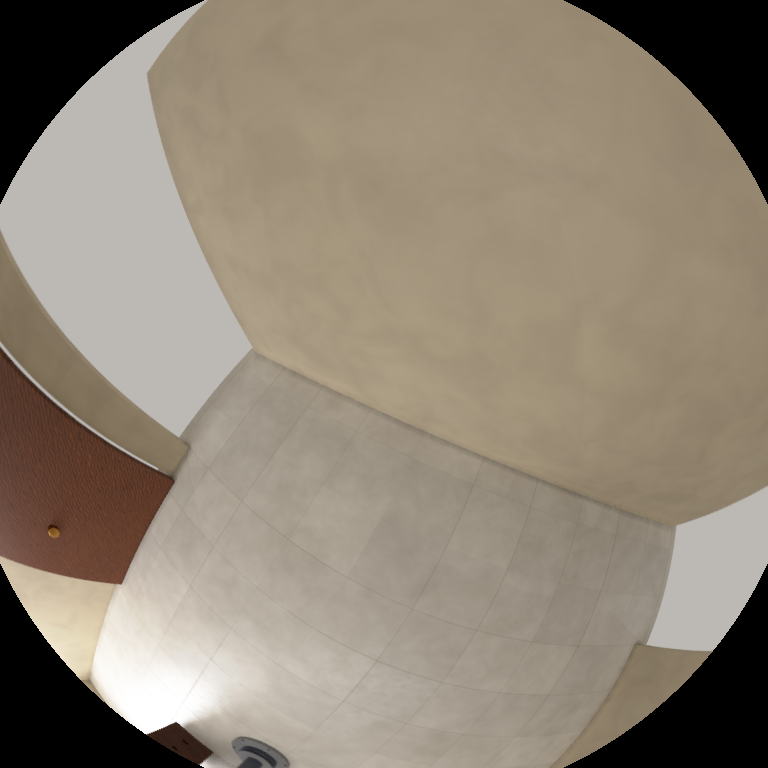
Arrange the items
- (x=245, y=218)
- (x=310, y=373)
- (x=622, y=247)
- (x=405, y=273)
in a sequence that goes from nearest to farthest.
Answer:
(x=622, y=247)
(x=405, y=273)
(x=245, y=218)
(x=310, y=373)

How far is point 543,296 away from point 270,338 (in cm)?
207.1

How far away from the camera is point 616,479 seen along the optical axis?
3.807ft

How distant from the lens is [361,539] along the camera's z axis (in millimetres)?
1531

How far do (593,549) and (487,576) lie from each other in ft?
3.197

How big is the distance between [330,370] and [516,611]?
7.664 feet

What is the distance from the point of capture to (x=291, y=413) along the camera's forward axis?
2.125 meters

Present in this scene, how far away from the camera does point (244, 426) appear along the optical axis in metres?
2.064

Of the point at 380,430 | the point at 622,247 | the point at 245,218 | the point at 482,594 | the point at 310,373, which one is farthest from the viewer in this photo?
the point at 310,373

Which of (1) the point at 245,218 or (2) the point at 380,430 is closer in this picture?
(1) the point at 245,218

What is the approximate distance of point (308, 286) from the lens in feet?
4.274

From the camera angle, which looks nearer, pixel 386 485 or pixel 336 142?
pixel 336 142

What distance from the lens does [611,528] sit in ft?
4.270

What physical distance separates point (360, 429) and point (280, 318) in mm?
1059

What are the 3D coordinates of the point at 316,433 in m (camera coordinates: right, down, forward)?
(-0.551, 0.404, 2.010)

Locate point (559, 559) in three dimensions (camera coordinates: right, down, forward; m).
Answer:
(1.319, 1.319, 1.275)

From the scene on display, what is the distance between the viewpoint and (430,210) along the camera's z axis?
696 mm

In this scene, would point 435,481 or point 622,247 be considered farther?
point 435,481

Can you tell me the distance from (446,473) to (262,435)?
1547 mm

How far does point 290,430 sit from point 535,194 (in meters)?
2.170

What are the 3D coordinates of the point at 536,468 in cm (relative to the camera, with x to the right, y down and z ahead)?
(112.2, 62.2, 157.9)

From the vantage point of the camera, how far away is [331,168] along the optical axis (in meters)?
0.692

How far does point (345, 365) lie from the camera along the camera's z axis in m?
1.789
